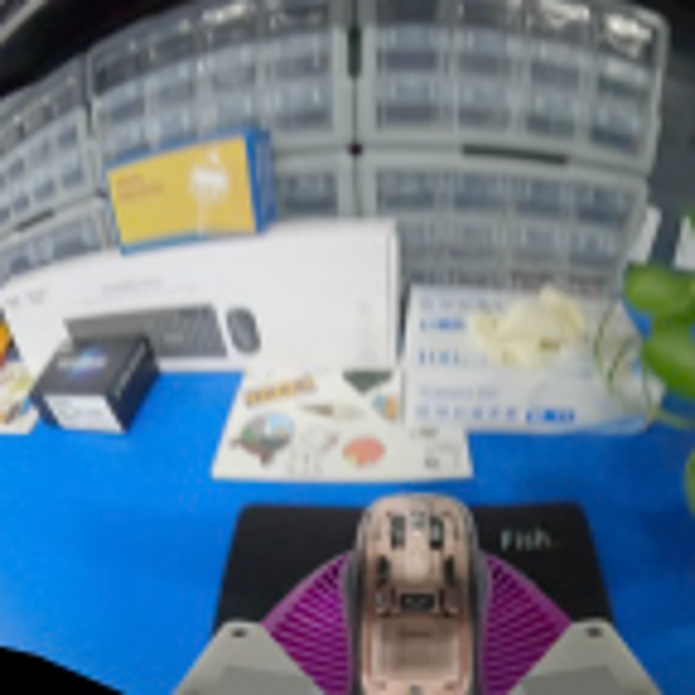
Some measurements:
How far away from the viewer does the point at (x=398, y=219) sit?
About 388 mm.

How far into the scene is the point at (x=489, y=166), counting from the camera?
About 344 mm.

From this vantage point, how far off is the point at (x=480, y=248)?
About 397 mm.

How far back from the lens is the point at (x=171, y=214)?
About 338 mm.

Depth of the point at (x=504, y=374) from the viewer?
About 299 mm.

